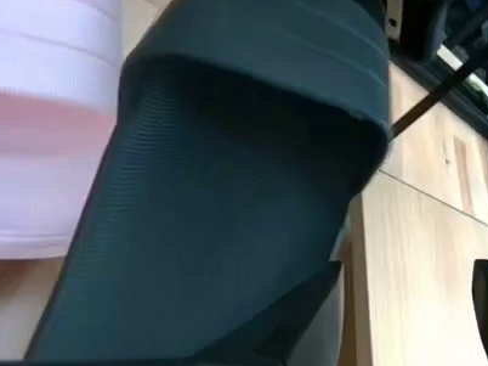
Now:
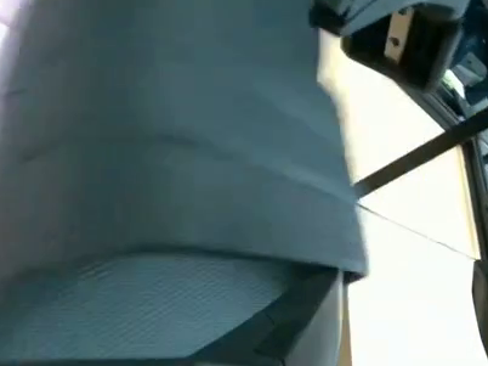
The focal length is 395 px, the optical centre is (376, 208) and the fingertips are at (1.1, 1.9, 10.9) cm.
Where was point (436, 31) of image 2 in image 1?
[425, 0]
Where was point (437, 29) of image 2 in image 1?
[424, 2]
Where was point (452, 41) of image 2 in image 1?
[440, 12]
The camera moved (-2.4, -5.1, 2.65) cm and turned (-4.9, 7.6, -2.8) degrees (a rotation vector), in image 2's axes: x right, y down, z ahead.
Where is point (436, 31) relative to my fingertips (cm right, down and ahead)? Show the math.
In image 1: (425, 0)
Lens distortion: small
With the camera's turn undone = (425, 0) rotated by (4.9, -7.6, 2.8) degrees = (385, -42)
Disparity in y = -42 - 31 = -73 px
Pixels from centre = -42 - 208 = -250 px
Depth = (focal length * move down - pixels from centre * move ahead) / disparity = (395 * (-5.1) - (-250) * 2.65) / (-73) = (-2014.5 - (-662.5)) / (-73) = -1352 / (-73) = 18.5 cm
Right of the camera = (x - centre x) * depth / focal length = (436 - 376) * 18.5 / 395 = 2.8 cm
Down from the camera = (y - centre y) * depth / focal length = (31 - 208) * 18.5 / 395 = -8.3 cm
Offset = (right, down, depth) - fingertips = (2.8, -8.3, 18.5) - (1.1, 1.9, 10.9) = (1.7, -10.2, 7.6) cm
Between the fingers? no
